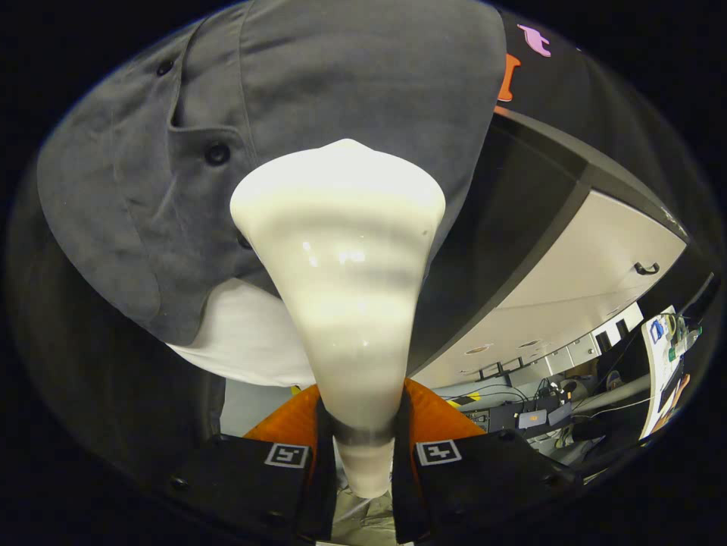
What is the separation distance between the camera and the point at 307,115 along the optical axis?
0.118m

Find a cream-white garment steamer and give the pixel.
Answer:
(342, 258)

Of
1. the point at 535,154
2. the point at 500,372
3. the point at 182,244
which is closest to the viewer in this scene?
the point at 535,154

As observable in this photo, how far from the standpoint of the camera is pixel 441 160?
0.505ft

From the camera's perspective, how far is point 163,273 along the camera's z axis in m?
0.167

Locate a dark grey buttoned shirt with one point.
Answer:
(327, 83)

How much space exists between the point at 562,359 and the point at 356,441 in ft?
4.123

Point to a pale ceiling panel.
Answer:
(592,265)

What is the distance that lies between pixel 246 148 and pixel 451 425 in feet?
0.698

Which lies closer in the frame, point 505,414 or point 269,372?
point 269,372

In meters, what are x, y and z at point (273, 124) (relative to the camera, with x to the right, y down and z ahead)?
(-0.056, -0.106, 0.116)

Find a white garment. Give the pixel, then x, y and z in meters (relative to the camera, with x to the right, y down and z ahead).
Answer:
(243, 341), at (-0.150, 0.097, 0.266)

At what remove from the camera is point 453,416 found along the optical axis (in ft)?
0.301

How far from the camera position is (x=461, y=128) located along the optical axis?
0.133 meters

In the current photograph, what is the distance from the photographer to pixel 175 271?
171mm

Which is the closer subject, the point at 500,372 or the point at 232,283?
the point at 232,283

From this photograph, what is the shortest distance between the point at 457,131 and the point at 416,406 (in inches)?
7.94

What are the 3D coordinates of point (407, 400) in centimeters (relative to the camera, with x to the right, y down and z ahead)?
(2.4, 7.9, 11.3)

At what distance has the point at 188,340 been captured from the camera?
234mm

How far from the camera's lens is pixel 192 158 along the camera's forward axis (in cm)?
11.6

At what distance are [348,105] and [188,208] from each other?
0.141m
